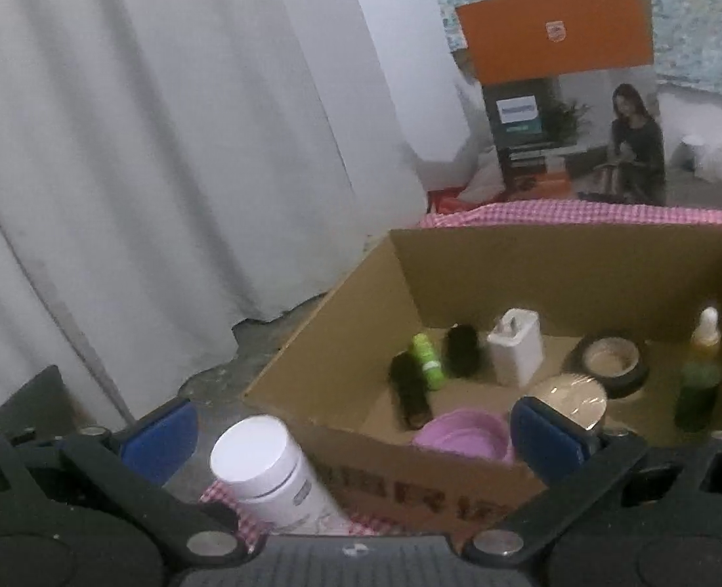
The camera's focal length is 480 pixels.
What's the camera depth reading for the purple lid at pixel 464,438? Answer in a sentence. The camera is separated from the purple lid at pixel 464,438 by 33.2 cm.
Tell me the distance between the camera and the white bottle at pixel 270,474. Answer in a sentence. The white bottle at pixel 270,474 has a depth from the camera of 24.7 cm.
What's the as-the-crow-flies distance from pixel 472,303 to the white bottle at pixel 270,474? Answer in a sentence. The Euclidean distance from pixel 472,303 to the white bottle at pixel 270,474 measures 24.2 cm.
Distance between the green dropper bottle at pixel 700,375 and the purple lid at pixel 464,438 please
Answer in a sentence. Between the green dropper bottle at pixel 700,375 and the purple lid at pixel 464,438, the distance is 16.8 cm.
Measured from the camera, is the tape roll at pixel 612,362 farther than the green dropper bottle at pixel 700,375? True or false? True.
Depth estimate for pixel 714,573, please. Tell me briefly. Pixel 714,573 has a depth from the camera of 4.1 cm.
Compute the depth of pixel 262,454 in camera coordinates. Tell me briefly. Pixel 262,454 lies at roughly 25.5 cm from the camera.
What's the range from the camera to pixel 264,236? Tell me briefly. The scene depth at pixel 264,236 is 133.7 cm.
